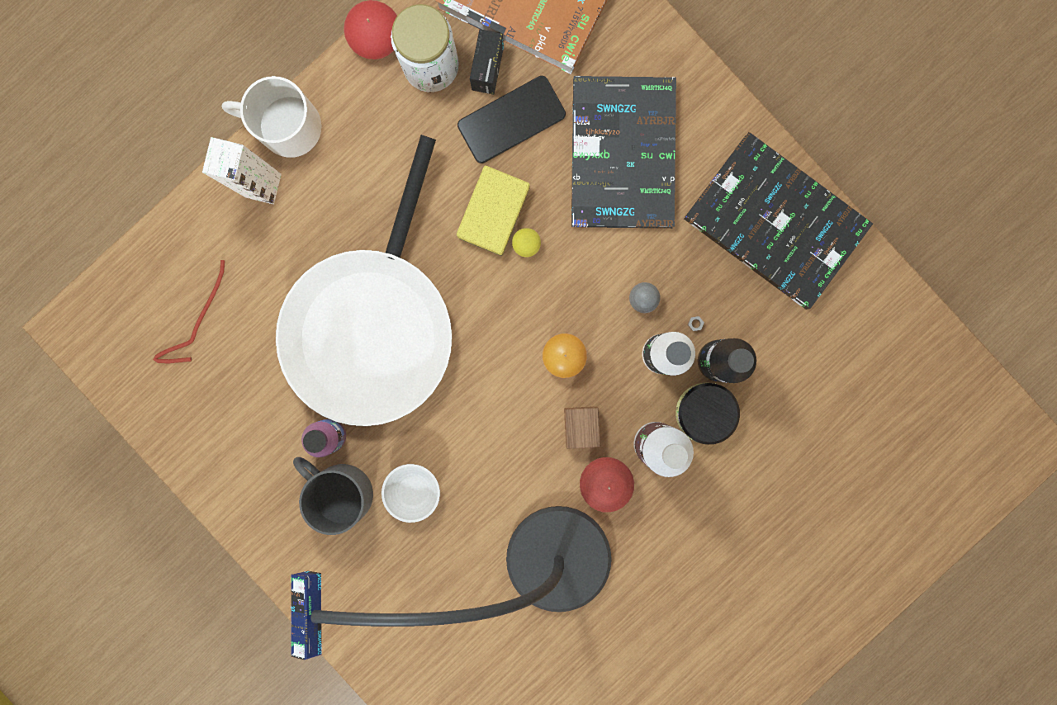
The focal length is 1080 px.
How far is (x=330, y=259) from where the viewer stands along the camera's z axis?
146.9 centimetres

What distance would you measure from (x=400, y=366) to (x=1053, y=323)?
1.397 meters

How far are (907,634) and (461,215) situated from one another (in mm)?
1310

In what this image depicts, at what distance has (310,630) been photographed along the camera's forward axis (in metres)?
1.169

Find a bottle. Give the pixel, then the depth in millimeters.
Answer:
(323, 437), 1405 millimeters

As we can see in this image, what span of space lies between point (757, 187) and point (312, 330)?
0.651 meters

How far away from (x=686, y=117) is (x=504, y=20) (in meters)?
0.288

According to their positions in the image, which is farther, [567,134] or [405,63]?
[567,134]

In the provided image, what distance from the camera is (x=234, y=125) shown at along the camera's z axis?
7.087 ft

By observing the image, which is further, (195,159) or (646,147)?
(195,159)

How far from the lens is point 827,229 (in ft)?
4.888

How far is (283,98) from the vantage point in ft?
4.956

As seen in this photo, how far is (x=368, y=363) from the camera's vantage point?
150.9 centimetres

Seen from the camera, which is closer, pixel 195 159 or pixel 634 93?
pixel 634 93

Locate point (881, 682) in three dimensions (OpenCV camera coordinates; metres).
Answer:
(0.707, 0.661, 2.156)

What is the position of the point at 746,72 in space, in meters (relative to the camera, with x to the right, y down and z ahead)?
(0.437, -0.564, 2.163)

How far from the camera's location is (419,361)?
1.509 metres

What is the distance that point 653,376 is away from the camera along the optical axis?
1.513 meters

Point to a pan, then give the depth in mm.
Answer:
[367,327], 1509 mm
